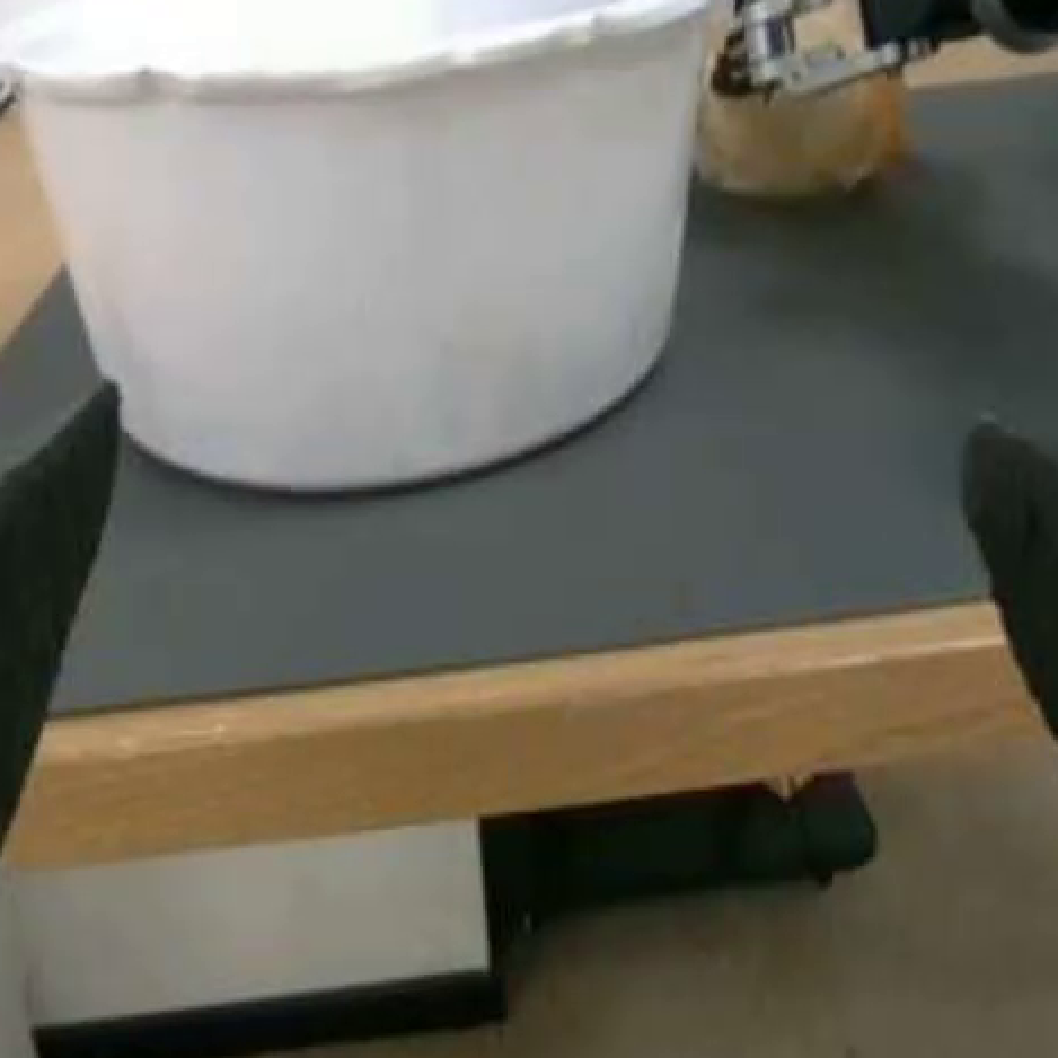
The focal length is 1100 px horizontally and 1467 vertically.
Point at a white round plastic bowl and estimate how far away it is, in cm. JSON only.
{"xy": [366, 183], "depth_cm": 27.5}
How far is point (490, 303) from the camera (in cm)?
30.0
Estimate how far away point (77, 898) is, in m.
1.108
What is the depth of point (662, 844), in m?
1.286
